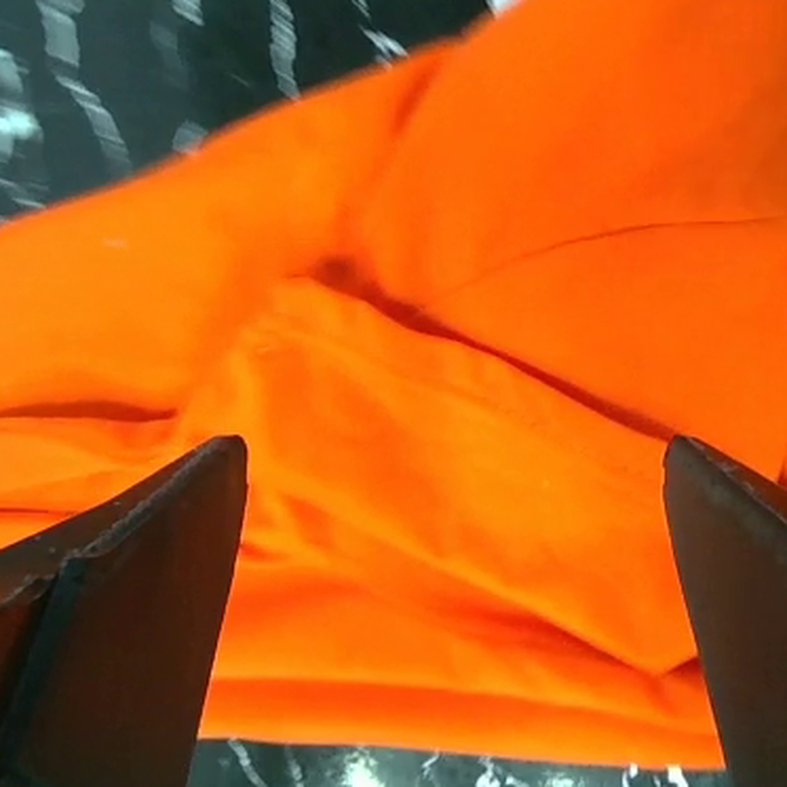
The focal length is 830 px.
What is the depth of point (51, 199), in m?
0.274
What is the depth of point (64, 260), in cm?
26.3
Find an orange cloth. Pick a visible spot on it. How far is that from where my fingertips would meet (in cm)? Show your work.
Where the fingertips would meet: at (452, 458), depth ≈ 14.9 cm
Orange cloth: at (625, 220), depth ≈ 20.9 cm
Forward = object depth − fingertip depth = 20.9 − 14.9 = 6.0 cm
Right of the fingertips ≈ 4.3 cm
Down from the fingertips ≈ -5.2 cm
Total distance = √(forward² + right² + down²) = √(6.0² + 4.3² + (-5.2)²) = 9.0 cm
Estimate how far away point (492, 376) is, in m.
0.225
